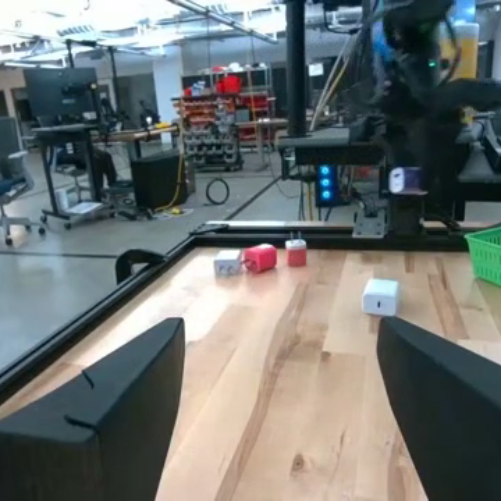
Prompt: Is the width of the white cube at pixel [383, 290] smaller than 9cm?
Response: Yep.

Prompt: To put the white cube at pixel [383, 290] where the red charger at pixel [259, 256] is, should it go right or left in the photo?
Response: Left.

